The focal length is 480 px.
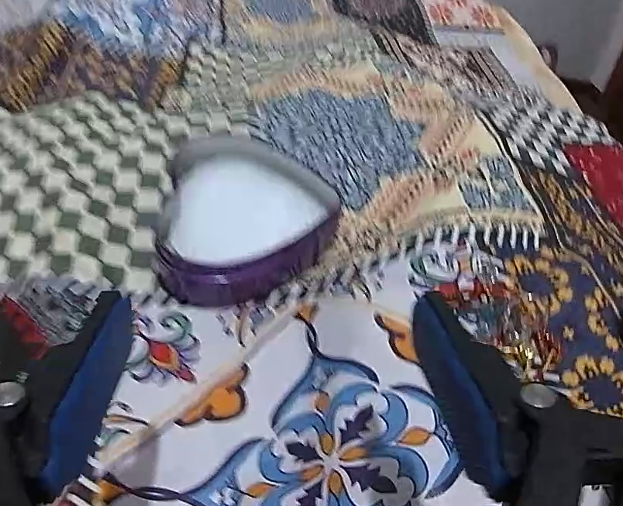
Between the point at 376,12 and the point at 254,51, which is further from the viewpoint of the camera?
the point at 376,12

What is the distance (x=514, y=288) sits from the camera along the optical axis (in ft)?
0.741

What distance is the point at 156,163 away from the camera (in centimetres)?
28.8

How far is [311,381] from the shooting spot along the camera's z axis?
20.2cm

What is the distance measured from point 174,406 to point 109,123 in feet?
0.716

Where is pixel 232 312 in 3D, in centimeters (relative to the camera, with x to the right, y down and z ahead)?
(-3.9, 3.0, 23.7)

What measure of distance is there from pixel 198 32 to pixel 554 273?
435mm

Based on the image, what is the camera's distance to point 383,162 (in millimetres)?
319

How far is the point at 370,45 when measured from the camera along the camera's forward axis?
44.9 cm

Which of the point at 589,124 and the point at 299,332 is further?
the point at 589,124

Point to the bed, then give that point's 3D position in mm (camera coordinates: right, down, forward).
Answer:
(350, 492), at (14, 82, 147)

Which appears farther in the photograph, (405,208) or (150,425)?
(405,208)

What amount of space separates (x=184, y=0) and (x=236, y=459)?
495 millimetres

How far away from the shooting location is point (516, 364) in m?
0.189

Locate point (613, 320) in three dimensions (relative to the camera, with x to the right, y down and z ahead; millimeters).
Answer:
(155, 41, 209)

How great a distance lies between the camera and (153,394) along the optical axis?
190 mm

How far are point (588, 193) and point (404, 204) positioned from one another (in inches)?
6.53

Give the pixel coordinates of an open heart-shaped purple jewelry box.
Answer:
(246,221)

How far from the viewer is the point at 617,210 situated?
0.317 meters
